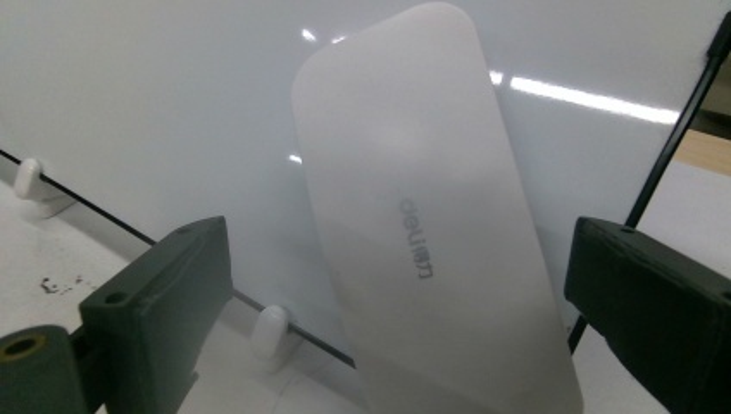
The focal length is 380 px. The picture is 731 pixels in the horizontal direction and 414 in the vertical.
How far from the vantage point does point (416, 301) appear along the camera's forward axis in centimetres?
12.8

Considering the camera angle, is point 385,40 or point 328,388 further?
point 328,388

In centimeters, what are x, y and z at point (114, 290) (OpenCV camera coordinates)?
(-4.2, 1.4, 6.2)

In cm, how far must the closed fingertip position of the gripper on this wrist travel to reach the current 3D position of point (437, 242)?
2.0

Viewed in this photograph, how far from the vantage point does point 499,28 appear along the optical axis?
0.119m

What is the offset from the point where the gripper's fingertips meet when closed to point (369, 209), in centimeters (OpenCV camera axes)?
(-0.7, -0.5, 1.8)

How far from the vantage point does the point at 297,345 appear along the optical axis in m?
0.171

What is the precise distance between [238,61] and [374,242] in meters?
0.092

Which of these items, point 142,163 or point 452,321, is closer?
point 452,321

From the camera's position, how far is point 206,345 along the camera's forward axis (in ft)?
0.557

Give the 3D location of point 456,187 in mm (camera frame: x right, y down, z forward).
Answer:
(29, -6, 121)

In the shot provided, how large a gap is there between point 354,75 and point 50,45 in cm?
17.5

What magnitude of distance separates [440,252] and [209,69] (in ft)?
0.394

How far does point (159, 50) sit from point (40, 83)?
8.6 centimetres

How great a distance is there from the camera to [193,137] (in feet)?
0.526

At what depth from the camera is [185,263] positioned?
73mm

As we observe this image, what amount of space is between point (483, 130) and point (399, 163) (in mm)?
29

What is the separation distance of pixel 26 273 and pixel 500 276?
0.229m

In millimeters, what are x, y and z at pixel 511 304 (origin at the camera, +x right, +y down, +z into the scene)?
(46, 31, 117)

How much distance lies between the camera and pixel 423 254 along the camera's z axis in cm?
12.6

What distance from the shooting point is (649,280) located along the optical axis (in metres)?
0.070

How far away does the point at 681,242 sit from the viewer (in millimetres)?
232

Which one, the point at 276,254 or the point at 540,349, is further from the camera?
the point at 276,254

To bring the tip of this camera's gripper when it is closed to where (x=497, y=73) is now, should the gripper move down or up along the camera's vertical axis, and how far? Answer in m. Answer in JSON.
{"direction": "up", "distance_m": 0.049}

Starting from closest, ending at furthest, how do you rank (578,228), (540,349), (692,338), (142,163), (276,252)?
1. (692,338)
2. (578,228)
3. (540,349)
4. (276,252)
5. (142,163)

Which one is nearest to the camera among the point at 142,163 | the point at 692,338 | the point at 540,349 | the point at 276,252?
the point at 692,338

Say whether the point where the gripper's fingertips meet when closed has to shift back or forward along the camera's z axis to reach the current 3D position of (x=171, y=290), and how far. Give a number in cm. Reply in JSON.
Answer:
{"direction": "back", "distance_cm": 4.6}
